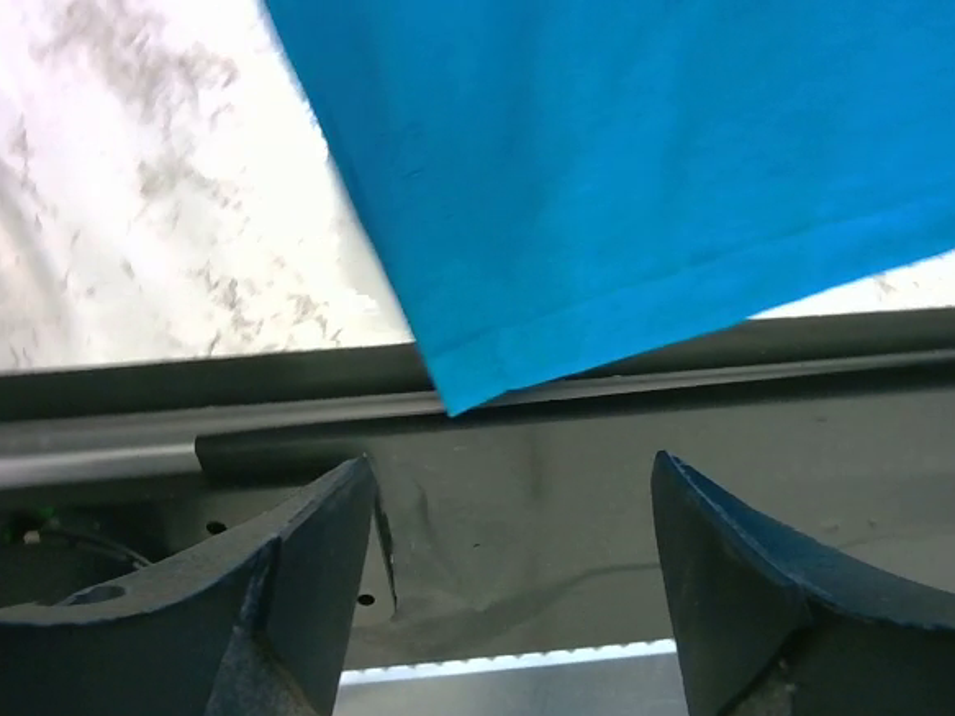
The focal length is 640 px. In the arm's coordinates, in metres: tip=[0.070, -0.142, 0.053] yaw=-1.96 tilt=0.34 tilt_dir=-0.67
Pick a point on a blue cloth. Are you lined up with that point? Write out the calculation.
Blue cloth: pixel (588, 181)
Going straight down, the gripper lands at: (493, 375)
Offset right in the picture ~ 0.025 m
Offset up in the picture ~ 0.057 m
Picture right, in the arm's axes = (cos(yaw), sin(yaw)) = (cos(-1.96), sin(-1.96)) = (-0.379, -0.925)
Picture up, in the arm's axes = (-sin(yaw), cos(yaw)) = (0.925, -0.379)
Move = offset right * picture right + offset up * picture up = 0.025 * (-0.379, -0.925) + 0.057 * (0.925, -0.379) = (0.043, -0.045) m
Target = tip + move = (0.070, -0.142) + (0.043, -0.045) = (0.113, -0.187) m
Length of the move = sqrt(0.043**2 + (-0.045)**2) = 0.062 m
Lined up (within 0.02 m)? 0.062 >= 0.02, so no
